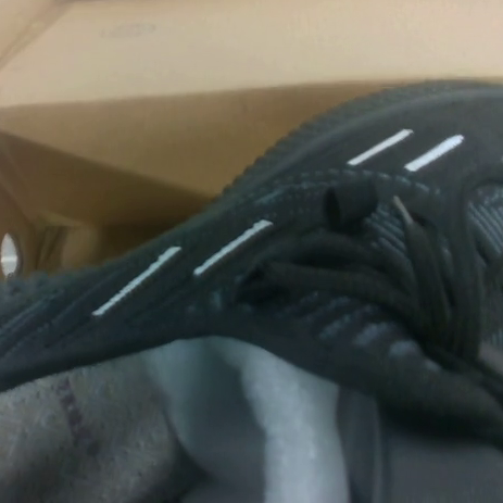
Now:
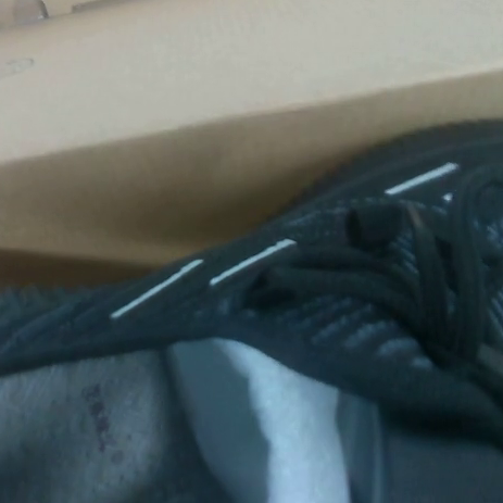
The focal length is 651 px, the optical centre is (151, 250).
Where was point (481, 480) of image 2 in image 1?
on the gripper
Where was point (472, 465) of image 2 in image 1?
on the gripper
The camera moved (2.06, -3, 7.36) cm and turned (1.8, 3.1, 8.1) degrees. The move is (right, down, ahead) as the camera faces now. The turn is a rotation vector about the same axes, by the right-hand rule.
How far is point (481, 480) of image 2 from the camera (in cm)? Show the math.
Same point in image 1: it moves with the camera, so can't triangulate
Estimated depth: about 7.0 cm
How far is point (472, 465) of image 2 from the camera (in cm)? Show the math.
Same point in image 1: it moves with the camera, so can't triangulate
Estimated depth: about 7.3 cm
